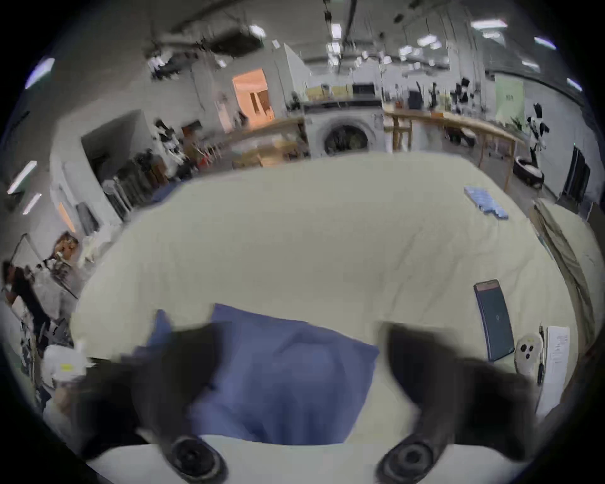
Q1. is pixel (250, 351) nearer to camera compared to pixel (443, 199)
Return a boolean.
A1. True

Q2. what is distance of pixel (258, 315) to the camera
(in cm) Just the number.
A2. 31.2

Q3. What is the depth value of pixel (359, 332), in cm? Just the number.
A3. 26.2

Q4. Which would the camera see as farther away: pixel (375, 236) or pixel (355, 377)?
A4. pixel (375, 236)

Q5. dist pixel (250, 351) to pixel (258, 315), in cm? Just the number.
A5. 7.0

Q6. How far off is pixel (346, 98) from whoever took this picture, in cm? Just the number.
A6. 97.4

